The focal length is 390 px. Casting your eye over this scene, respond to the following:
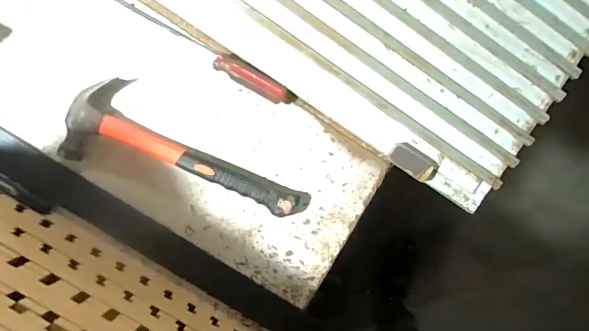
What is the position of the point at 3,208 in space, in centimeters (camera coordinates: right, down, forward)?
(-30.2, 4.6, 43.5)

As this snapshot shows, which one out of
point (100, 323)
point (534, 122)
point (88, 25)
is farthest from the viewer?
point (88, 25)

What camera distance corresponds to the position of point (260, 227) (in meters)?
0.457

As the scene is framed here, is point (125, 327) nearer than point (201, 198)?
Yes

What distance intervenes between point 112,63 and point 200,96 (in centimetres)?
10.3

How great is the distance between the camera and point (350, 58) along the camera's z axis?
430 mm

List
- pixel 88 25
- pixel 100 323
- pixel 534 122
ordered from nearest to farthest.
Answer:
pixel 100 323 → pixel 534 122 → pixel 88 25

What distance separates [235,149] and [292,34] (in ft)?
0.474

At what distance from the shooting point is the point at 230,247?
463mm

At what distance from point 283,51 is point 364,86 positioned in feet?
0.316

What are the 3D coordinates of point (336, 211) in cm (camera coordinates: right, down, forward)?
(5.0, 5.4, 45.2)

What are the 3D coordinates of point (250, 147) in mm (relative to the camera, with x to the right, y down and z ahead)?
(-50, -20, 463)

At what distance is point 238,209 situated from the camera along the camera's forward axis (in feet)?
1.513

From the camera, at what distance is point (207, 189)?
0.464 metres

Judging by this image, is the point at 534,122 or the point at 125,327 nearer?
the point at 125,327

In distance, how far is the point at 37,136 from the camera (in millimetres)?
471

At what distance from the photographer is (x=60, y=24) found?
1.547 ft

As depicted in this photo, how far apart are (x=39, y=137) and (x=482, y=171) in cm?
50.3

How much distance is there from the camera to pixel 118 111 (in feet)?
1.536

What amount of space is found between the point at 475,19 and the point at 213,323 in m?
0.448

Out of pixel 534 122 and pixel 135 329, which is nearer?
pixel 135 329

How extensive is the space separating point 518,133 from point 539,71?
0.074 meters

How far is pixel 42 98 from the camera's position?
1.560 feet
